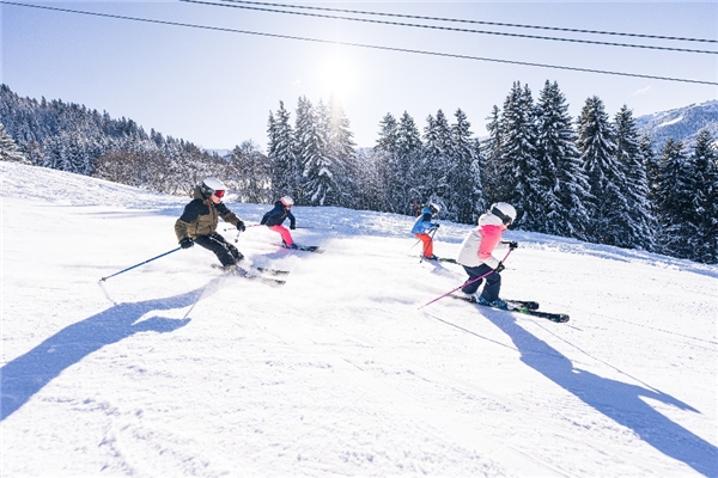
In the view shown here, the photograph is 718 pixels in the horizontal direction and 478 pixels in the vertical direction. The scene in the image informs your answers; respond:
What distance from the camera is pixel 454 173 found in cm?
3538

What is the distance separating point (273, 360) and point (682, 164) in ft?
131

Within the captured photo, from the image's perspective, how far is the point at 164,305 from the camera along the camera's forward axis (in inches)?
175

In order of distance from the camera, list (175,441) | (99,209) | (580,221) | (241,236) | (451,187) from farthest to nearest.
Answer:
1. (451,187)
2. (580,221)
3. (99,209)
4. (241,236)
5. (175,441)

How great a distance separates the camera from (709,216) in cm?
2884

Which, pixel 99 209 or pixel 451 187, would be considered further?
pixel 451 187

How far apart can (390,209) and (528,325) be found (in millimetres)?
35126

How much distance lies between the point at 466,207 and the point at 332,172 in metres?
14.1

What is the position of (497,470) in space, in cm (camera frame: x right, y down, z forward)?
(88, 147, 223)

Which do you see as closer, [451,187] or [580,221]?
[580,221]

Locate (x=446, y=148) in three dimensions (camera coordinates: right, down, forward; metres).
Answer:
(9.15, -9.40, 36.59)

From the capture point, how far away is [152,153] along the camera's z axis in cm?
6412

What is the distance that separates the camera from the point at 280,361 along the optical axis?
3281 millimetres

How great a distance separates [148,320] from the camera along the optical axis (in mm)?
3951

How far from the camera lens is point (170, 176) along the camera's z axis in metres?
58.5

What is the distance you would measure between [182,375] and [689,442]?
403 cm

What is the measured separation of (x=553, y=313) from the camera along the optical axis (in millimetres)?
5305

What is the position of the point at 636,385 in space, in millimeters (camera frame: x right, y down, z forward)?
(2779, 1470, 3529)

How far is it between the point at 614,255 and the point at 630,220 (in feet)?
70.2

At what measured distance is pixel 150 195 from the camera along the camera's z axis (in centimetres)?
1844

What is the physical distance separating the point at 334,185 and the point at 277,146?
9340 millimetres

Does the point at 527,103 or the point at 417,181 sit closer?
the point at 527,103

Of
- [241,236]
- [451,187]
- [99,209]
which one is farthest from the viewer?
[451,187]
